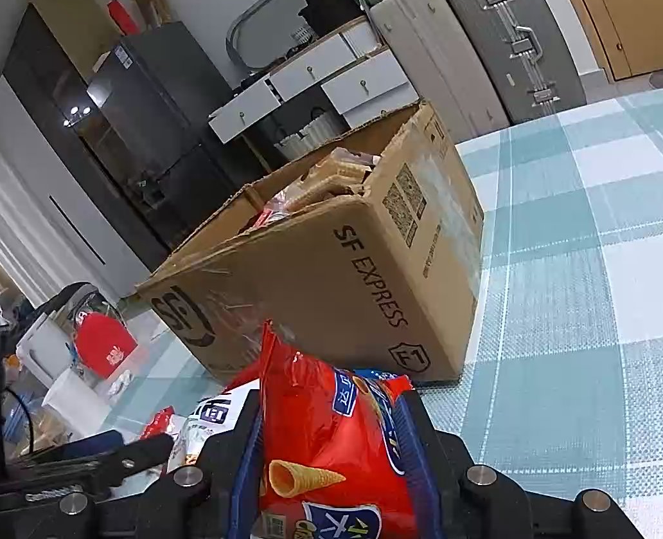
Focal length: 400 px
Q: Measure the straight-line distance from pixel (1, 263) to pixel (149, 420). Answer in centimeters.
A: 390.1
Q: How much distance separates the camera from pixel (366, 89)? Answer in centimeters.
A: 172.6
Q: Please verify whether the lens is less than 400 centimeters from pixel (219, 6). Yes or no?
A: yes
